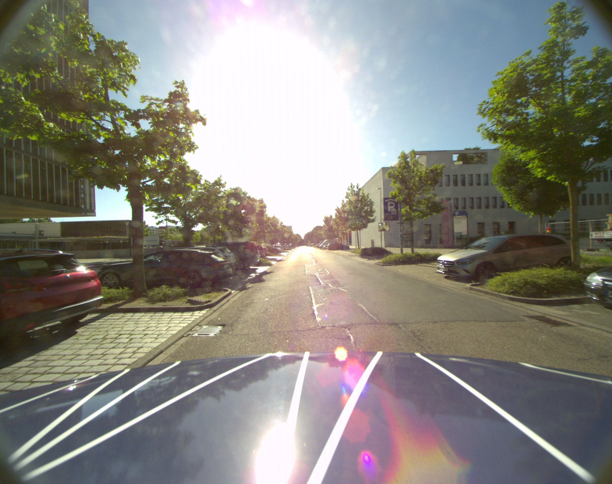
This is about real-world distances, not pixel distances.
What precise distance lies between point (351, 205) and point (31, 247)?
62.3 meters

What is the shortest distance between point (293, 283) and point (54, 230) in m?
75.9

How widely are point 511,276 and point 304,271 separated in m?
8.71

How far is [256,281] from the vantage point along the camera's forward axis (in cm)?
1010

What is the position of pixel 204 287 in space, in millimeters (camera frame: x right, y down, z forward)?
(-4110, 1725, 8634)

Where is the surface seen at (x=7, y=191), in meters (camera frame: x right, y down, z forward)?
(-22.14, -3.92, 15.86)

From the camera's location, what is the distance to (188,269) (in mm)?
7677

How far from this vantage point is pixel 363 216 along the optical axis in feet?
84.3

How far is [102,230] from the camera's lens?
52590mm

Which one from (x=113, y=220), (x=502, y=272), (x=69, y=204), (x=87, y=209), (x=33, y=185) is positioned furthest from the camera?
(x=113, y=220)

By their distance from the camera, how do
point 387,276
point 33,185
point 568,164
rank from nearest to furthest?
point 568,164 < point 387,276 < point 33,185

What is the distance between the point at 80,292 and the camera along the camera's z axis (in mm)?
4072

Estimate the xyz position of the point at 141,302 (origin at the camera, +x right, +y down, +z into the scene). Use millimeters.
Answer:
(-4667, 1641, 6054)

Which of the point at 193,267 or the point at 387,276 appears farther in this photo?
the point at 387,276

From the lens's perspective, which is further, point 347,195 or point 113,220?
point 113,220

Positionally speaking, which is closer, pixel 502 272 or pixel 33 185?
pixel 502 272

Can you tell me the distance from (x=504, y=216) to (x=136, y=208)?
2206 inches

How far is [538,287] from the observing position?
209 inches

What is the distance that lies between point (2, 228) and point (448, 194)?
102899mm

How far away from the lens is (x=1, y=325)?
119 inches

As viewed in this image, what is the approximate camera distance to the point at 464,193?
4144 centimetres

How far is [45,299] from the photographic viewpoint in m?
3.54

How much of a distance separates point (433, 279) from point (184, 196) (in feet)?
31.3
